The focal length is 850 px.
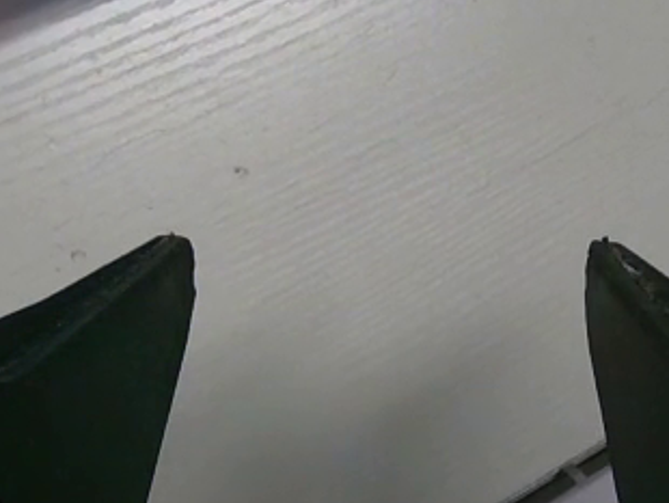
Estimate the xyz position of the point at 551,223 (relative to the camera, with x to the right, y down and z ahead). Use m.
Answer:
(0.071, -0.009, 0.272)

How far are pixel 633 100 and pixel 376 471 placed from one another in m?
0.146

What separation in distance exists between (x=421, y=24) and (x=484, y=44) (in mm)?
21

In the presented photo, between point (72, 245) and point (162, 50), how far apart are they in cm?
6.4

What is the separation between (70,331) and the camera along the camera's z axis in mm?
104

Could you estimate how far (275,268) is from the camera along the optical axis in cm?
26.7

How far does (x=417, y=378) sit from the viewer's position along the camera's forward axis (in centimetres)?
27.3

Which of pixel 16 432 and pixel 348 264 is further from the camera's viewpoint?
pixel 348 264

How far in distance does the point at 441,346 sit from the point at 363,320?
0.087 feet

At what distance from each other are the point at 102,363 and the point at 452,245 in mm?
171

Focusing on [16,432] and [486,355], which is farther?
[486,355]

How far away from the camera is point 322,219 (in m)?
0.267

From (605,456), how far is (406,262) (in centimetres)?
9.3

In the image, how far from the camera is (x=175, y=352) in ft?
0.482

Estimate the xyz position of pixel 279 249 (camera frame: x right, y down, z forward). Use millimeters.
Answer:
(-16, -1, 267)

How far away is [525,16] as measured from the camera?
0.873 feet

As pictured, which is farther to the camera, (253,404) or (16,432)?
(253,404)

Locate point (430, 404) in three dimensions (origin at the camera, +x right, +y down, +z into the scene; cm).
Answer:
(3.1, 4.8, 27.4)

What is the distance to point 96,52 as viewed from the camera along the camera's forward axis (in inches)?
10.15

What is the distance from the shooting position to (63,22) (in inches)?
10.09

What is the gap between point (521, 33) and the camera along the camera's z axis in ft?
0.874
